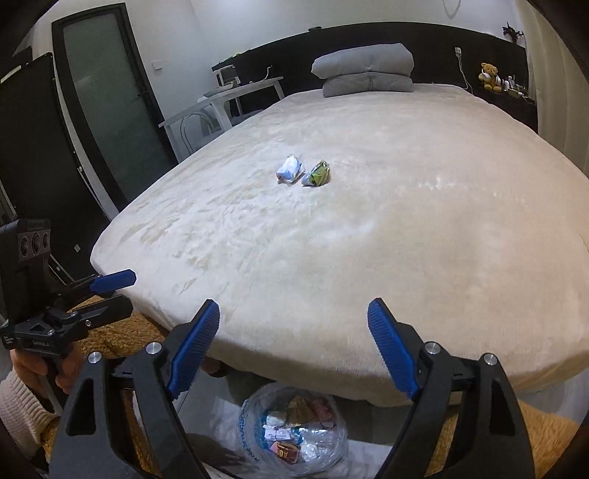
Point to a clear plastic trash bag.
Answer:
(295, 431)

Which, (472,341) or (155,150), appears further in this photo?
(155,150)

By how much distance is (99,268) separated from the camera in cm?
43.4

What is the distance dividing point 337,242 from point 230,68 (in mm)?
1910

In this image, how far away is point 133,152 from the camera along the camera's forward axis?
4.020ft

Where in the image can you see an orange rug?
[122, 335]

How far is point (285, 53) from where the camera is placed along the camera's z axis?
4.798 ft

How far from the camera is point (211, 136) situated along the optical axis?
157.3cm

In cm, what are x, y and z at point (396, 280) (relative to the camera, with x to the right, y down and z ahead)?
(10.4, 3.6, 20.5)

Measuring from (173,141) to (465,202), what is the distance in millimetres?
1716

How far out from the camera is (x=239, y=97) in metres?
1.88

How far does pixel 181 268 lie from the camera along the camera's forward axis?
32.1 centimetres

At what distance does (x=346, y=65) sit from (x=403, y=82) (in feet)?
1.25

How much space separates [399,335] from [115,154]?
1717 mm

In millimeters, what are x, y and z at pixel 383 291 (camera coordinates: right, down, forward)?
(89, 45, 204)

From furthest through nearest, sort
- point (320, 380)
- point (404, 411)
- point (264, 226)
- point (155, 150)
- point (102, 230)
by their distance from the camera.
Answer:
point (155, 150), point (102, 230), point (404, 411), point (264, 226), point (320, 380)

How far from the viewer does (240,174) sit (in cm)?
49.2

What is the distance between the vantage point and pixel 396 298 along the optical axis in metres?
0.20

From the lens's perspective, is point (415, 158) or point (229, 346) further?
point (415, 158)
